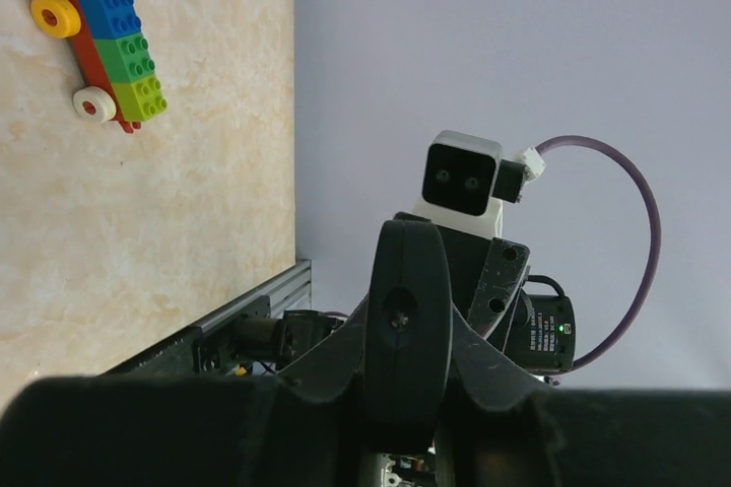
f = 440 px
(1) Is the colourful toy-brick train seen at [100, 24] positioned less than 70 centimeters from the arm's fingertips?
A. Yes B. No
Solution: A
